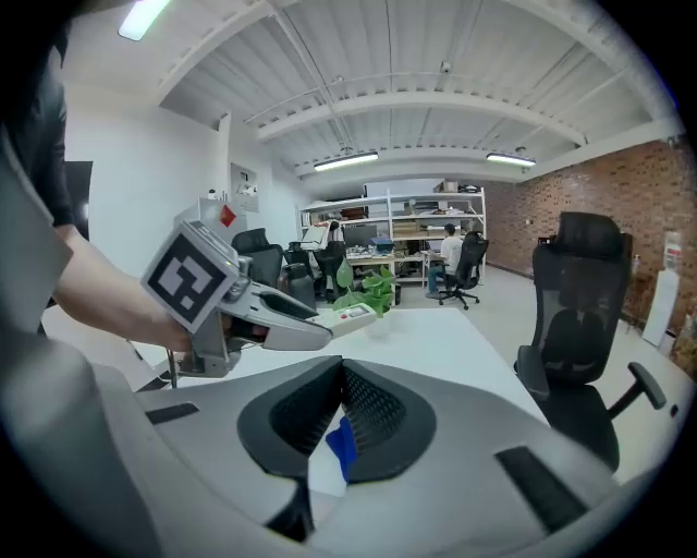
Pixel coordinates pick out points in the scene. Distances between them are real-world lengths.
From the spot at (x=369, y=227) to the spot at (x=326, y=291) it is 153 centimeters.
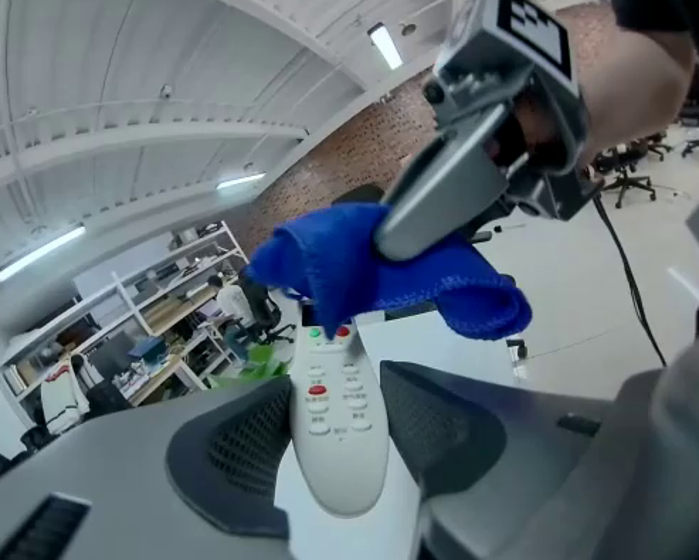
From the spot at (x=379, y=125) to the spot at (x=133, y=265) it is 549 centimeters.
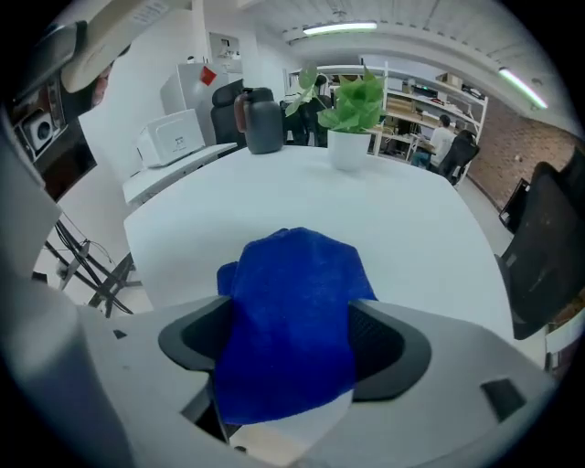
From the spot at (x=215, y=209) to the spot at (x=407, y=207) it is 33 centimeters.
